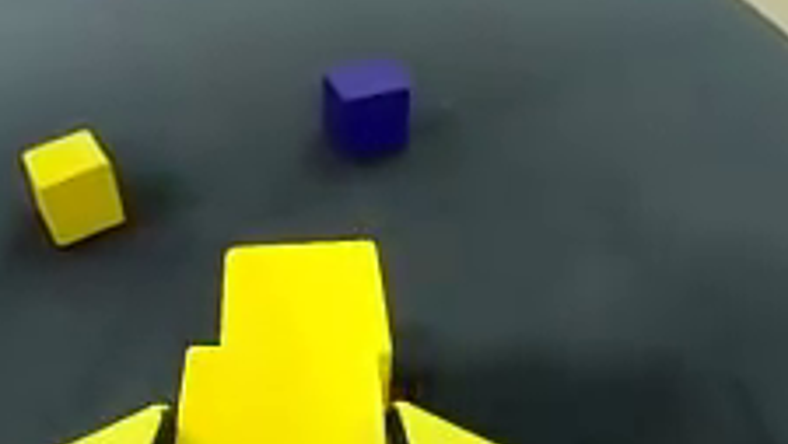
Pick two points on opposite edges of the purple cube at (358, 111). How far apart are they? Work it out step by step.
Actual size ≈ 3.8 cm
Opposite edges: (323, 111), (411, 111)
Size in pixels = 411 − 323 = 88 px
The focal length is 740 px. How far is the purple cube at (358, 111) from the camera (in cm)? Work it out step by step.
Distance from the camera = focal length × actual size / size in pixels = 740 × 3.8 / 88 = 32.0 cm
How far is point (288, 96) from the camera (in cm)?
37.4
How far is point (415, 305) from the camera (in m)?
0.250
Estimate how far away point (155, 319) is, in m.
0.251
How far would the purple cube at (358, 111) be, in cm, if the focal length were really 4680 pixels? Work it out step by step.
Distance from the camera = focal length × actual size / size in pixels = 4680 × 3.8 / 88 = 202.1 cm
